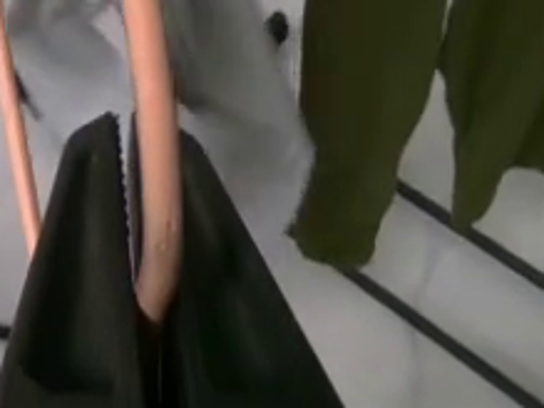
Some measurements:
Q1. Estimate, in the real 3D scene, the distance from the surface at (x=396, y=225) to the surface at (x=1, y=292). Round it. Reply in plain English.
A1. The Euclidean distance from the surface at (x=396, y=225) to the surface at (x=1, y=292) measures 57 cm.

Q2. Depth reading at the surface at (x=398, y=282)? Round it. Reply in plain English.
A2. The surface at (x=398, y=282) appears at a camera distance of 117 cm.

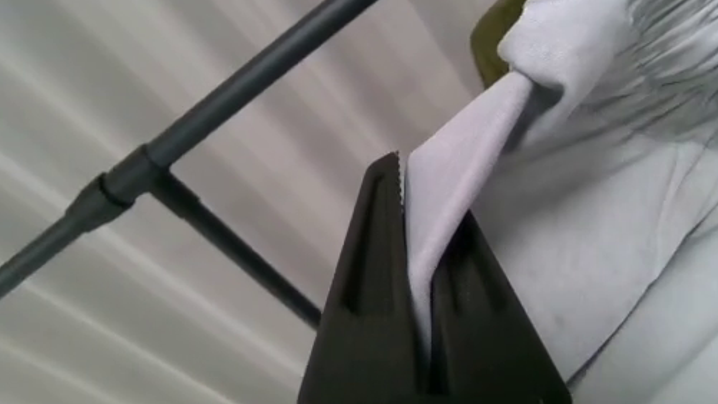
Q3. Estimate, in the real 3D scene, the distance from the surface at (x=410, y=103) to the surface at (x=32, y=101). Round it. Reply in plain English.
A3. The Euclidean distance from the surface at (x=410, y=103) to the surface at (x=32, y=101) measures 73 cm.

Q4. Depth reading at the surface at (x=29, y=30)? Round it. Reply in plain English.
A4. The surface at (x=29, y=30) appears at a camera distance of 74 cm.

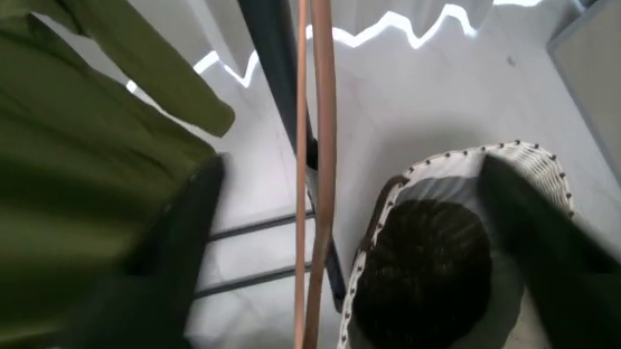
Q5. Estimate, in the real 3D scene, the distance from the surface at (x=438, y=132) to the surface at (x=227, y=66). Round it. Reply in plain English.
A5. The Euclidean distance from the surface at (x=438, y=132) to the surface at (x=227, y=66) measures 70 cm.

Q6. Depth reading at the surface at (x=546, y=46)? Round it. Reply in plain English.
A6. The surface at (x=546, y=46) appears at a camera distance of 115 cm.

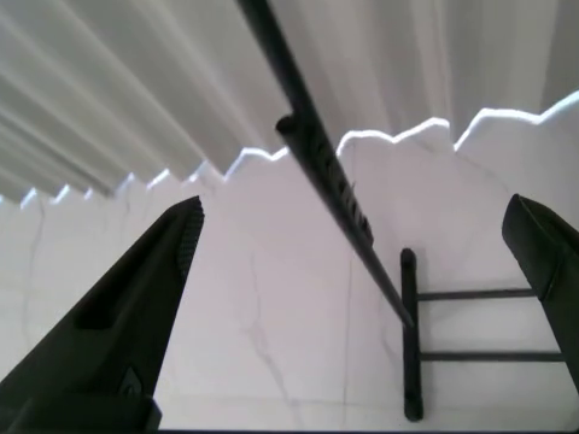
Q7. Estimate, in the real 3D scene, the distance from the surface at (x=339, y=64) to the surface at (x=432, y=207). Round it. Reply in plain English.
A7. The Euclidean distance from the surface at (x=339, y=64) to the surface at (x=432, y=207) measures 48 cm.

Q8. Depth reading at the surface at (x=300, y=344)? Round it. Reply in plain English.
A8. The surface at (x=300, y=344) appears at a camera distance of 102 cm.

